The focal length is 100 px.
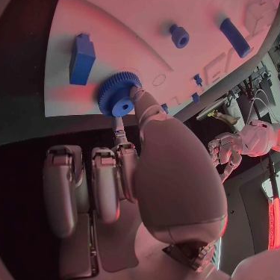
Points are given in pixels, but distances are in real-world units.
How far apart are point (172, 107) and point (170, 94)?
0.099m

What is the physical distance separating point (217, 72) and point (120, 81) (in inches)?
9.01

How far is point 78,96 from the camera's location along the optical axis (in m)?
0.103

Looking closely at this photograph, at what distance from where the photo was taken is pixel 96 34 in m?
0.056

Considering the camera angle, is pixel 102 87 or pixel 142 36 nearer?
pixel 142 36

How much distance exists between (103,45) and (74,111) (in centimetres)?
8.5

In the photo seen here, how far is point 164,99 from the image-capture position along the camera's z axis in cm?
21.8

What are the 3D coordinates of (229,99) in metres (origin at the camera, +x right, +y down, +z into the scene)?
(1.316, -0.478, 1.096)

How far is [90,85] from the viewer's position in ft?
0.322

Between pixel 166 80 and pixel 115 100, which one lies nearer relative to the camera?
pixel 115 100

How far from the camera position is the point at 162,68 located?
12.2 centimetres

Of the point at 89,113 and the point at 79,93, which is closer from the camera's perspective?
the point at 79,93

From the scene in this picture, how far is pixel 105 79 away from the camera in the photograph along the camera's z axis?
0.332 feet

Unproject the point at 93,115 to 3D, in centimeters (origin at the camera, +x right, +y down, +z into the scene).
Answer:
(-7.7, -3.2, 15.3)

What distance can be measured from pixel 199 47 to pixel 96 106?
15.7 cm

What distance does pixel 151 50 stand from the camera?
89mm

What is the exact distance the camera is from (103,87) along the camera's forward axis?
10.4 centimetres
